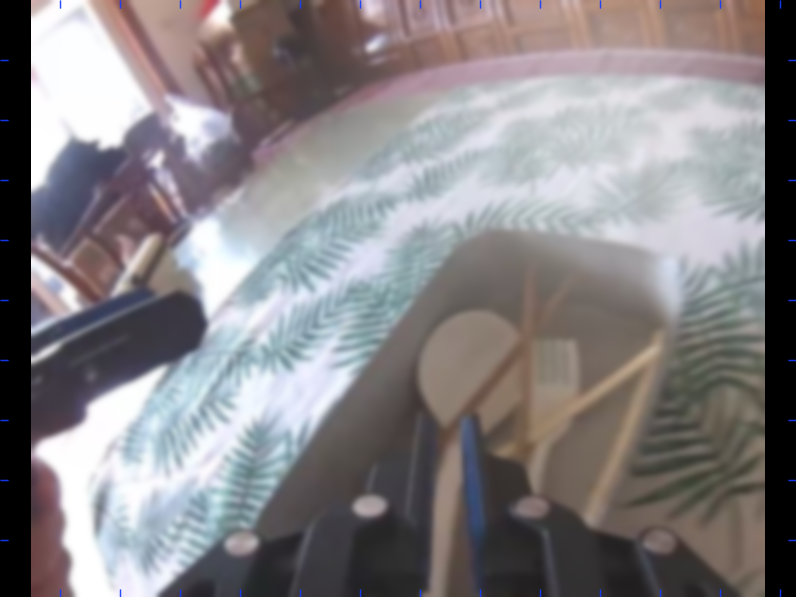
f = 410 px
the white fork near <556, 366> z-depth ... 18 centimetres.
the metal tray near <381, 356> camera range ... 19 centimetres.
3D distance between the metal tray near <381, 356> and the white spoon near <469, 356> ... 4 centimetres.
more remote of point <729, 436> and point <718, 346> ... Point <718, 346>.
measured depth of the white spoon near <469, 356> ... 20 centimetres.
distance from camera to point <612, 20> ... 82 centimetres.
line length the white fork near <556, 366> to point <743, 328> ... 11 centimetres.
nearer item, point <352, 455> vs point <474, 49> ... Point <352, 455>.
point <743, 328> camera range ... 16 centimetres.
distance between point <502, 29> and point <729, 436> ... 133 centimetres.
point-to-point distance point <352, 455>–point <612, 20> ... 121 centimetres.
